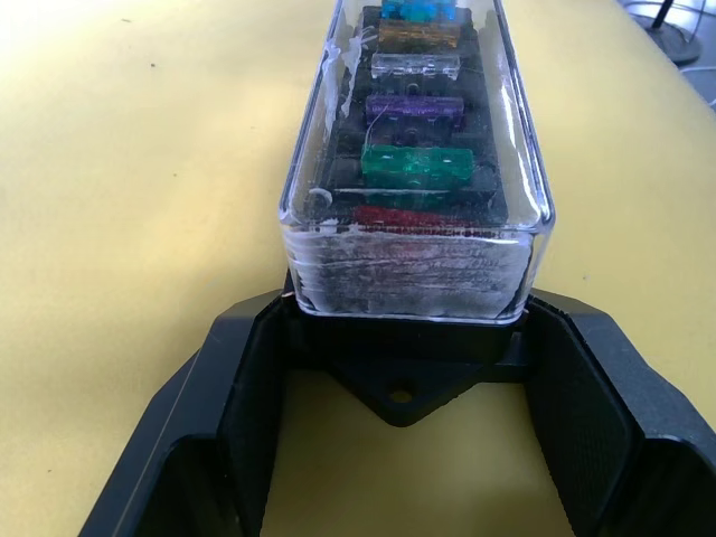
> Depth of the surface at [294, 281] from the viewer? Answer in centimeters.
Looks like 7.2 cm.
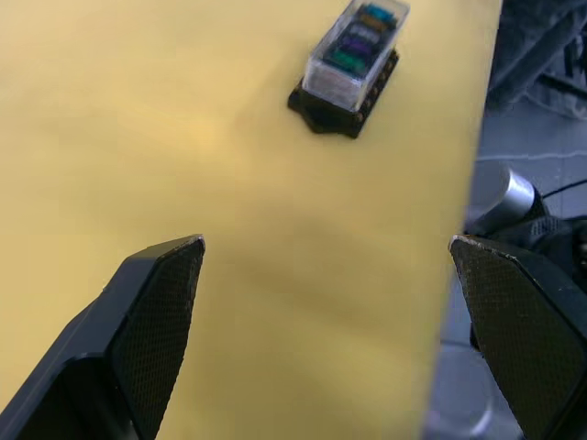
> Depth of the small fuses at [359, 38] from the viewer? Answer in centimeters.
Looks like 20.7 cm.
